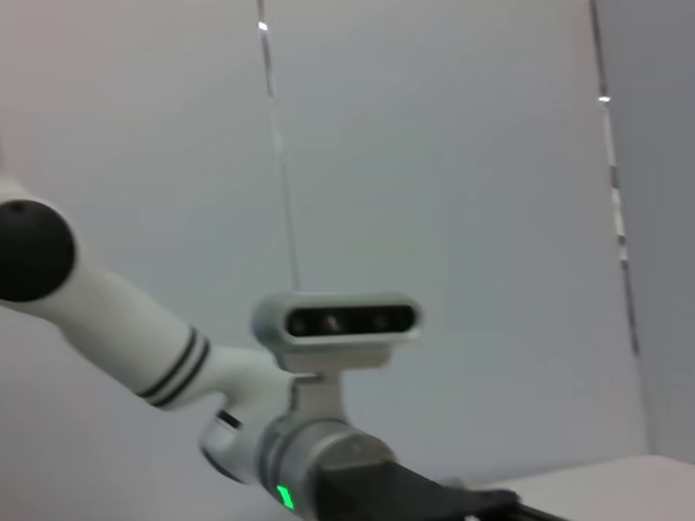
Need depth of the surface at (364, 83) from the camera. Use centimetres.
91.4 centimetres.
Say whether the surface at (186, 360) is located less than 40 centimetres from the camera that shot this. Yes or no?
No.
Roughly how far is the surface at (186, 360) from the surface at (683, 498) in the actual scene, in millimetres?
528 millimetres.
